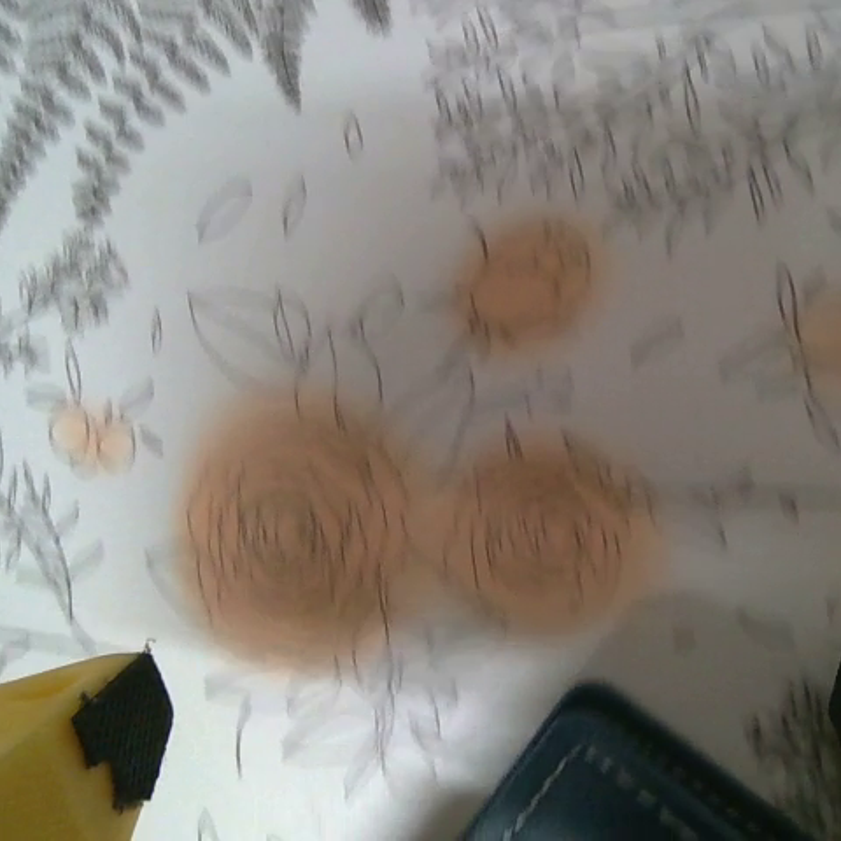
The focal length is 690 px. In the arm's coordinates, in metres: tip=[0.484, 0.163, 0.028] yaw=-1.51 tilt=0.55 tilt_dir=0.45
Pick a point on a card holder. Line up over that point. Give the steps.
Card holder: pixel (631, 785)
Spot straight below the gripper: (520, 657)
Offset right in the image ≈ 0.016 m
Offset up in the image ≈ -0.015 m
Image right, in the arm's axes = (cos(yaw), sin(yaw)) = (cos(-1.51), sin(-1.51)) = (0.061, -0.998)
Image up, in the arm's axes = (-sin(yaw), cos(yaw)) = (0.998, 0.061)
Move = offset right × image right + offset up × image up = 0.016 × (0.061, -0.998) + (-0.015) × (0.998, 0.061) = (-0.014, -0.017) m
New position = tip + move = (0.484, 0.163) + (-0.014, -0.017) = (0.470, 0.146) m
Distance to move = √((-0.014)² + (-0.017)²) = 0.022 m
Lined up already (within 0.02 m)? 0.022 ≥ 0.02, so no
